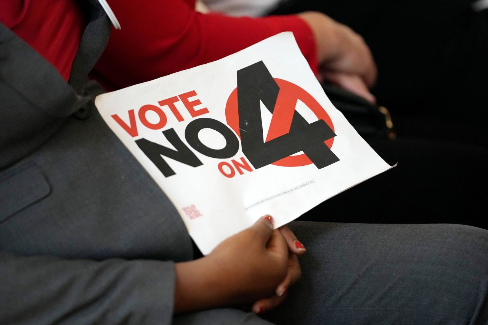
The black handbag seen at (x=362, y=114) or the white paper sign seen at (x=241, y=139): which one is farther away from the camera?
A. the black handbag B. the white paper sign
A.
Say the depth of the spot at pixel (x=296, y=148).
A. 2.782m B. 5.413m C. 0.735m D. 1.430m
C.
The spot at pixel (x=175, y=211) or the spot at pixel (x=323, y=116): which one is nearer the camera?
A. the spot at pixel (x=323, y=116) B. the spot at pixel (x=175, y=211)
B.
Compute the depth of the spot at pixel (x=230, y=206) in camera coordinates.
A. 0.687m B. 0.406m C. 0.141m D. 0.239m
A.
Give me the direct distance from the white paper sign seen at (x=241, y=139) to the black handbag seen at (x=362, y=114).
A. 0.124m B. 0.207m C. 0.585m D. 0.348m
D.
